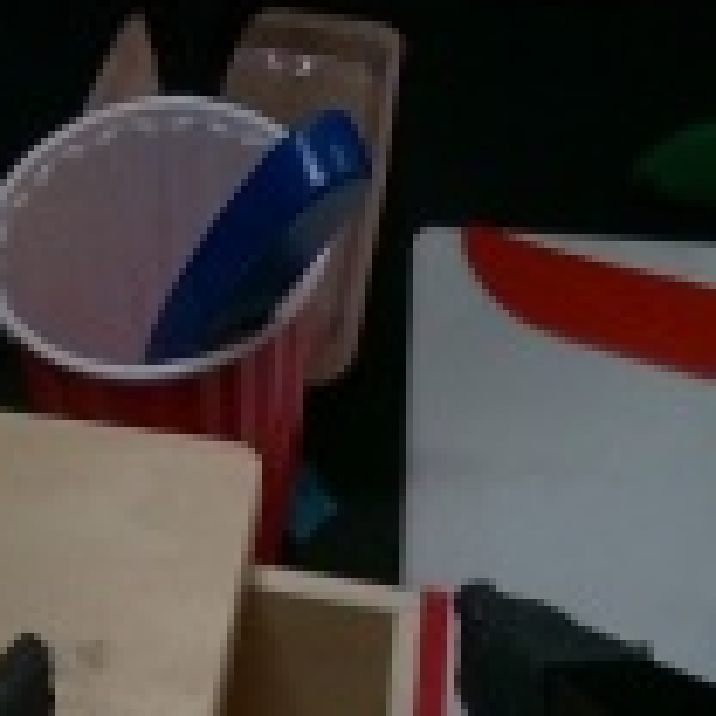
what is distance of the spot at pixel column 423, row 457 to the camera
34.7 centimetres.
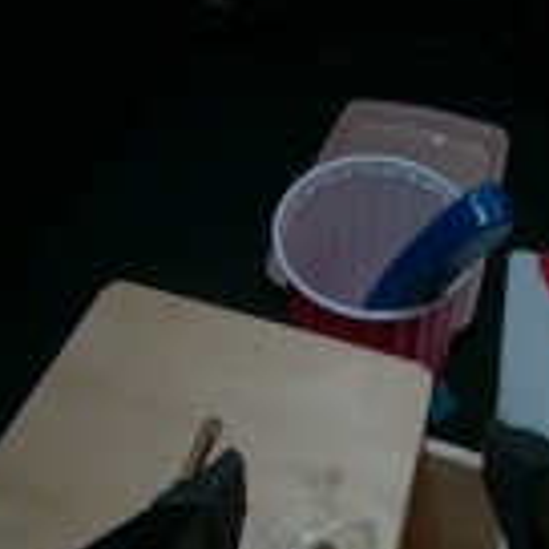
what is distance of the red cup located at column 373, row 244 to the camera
31.2 centimetres.
